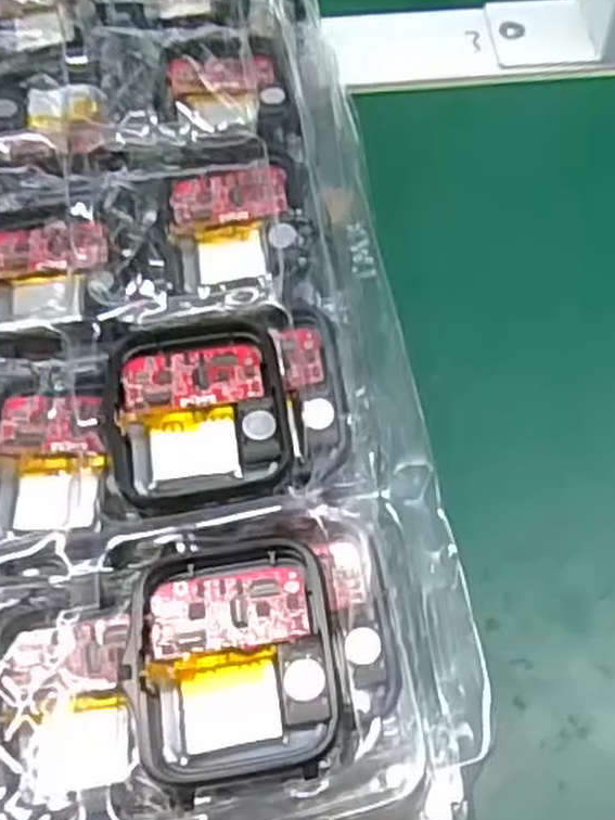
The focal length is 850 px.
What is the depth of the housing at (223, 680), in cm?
16.3
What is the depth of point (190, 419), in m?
0.18
